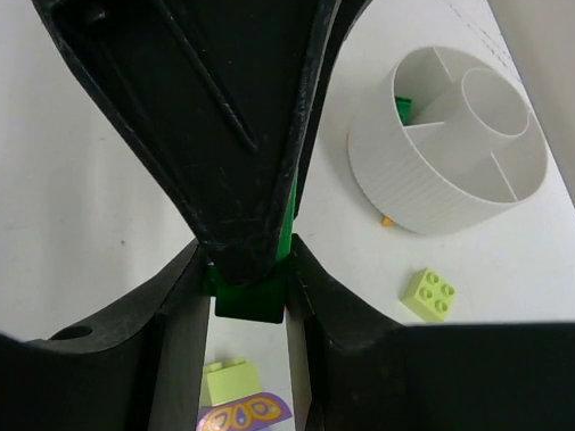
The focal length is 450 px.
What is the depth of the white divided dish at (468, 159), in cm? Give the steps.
Real span ≈ 14.2 cm
Opposite edges: (382, 212), (510, 84)
Span in pixels = sqrt((510 - 382)^2 + (212 - 84)^2) = 181 px
Depth = focal length * real span / span in pixels = 450 * 14.2 / 181 = 35.3 cm
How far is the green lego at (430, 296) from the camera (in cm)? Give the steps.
Real span ≈ 3.7 cm
Opposite edges: (410, 283), (450, 310)
Span in pixels = sqrt((450 - 410)^2 + (310 - 283)^2) = 48 px
Depth = focal length * real span / span in pixels = 450 * 3.7 / 48 = 34.7 cm
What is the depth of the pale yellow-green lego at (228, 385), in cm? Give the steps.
Real span ≈ 2.3 cm
Opposite edges: (223, 363), (232, 400)
Span in pixels = sqrt((232 - 223)^2 + (400 - 363)^2) = 38 px
Depth = focal length * real span / span in pixels = 450 * 2.3 / 38 = 27.2 cm
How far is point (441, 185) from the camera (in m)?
0.321
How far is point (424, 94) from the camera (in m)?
0.394
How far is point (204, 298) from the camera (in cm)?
12.1
